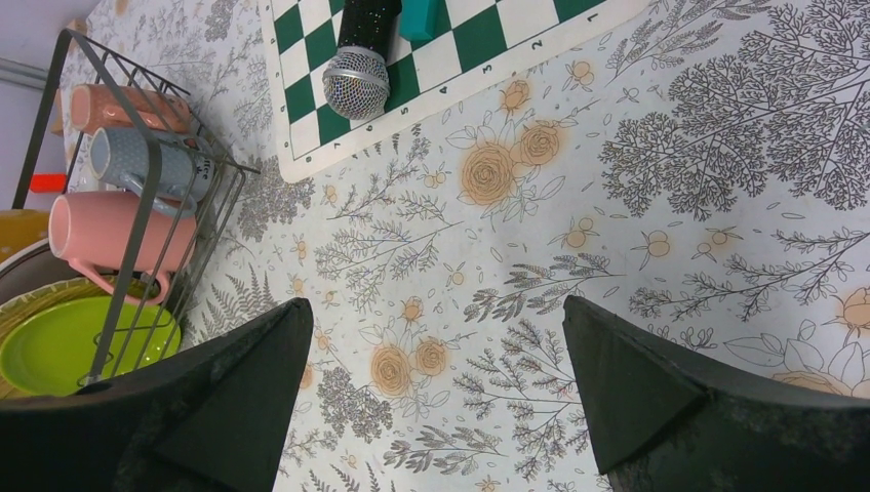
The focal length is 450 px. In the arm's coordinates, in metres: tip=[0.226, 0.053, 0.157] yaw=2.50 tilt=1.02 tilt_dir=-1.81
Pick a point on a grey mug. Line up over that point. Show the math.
Grey mug: pixel (119, 148)
Spot straight below the gripper: (572, 284)
Gap right in the image ≈ -0.363 m
Gap up in the image ≈ 0.116 m
Image right, in the arm's axes = (cos(yaw), sin(yaw)) = (cos(2.50), sin(2.50)) = (-0.801, 0.598)
Image up, in the arm's axes = (-sin(yaw), cos(yaw)) = (-0.598, -0.801)
Move = gap right × image right + gap up × image up = -0.363 × (-0.801, 0.598) + 0.116 × (-0.598, -0.801) = (0.221, -0.310) m
Goal = tip + move = (0.226, 0.053) + (0.221, -0.310) = (0.447, -0.257) m
Distance to move = √(0.221² + (-0.310)²) = 0.381 m
Lined up before moving (within 0.02 m)? 0.381 ≥ 0.02, so no
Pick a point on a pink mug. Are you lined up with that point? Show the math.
Pink mug: pixel (91, 215)
Spot straight below the gripper: (572, 284)
Gap right in the image ≈ -0.395 m
Gap up in the image ≈ 0.058 m
Image right, in the arm's axes = (cos(yaw), sin(yaw)) = (cos(2.50), sin(2.50)) = (-0.801, 0.598)
Image up, in the arm's axes = (-sin(yaw), cos(yaw)) = (-0.598, -0.801)
Move = gap right × image right + gap up × image up = -0.395 × (-0.801, 0.598) + 0.058 × (-0.598, -0.801) = (0.282, -0.283) m
Goal = tip + move = (0.226, 0.053) + (0.282, -0.283) = (0.508, -0.230) m
Distance to move = √(0.282² + (-0.283)²) = 0.400 m
Lined up (within 0.02 m)? 0.400 ≥ 0.02, so no
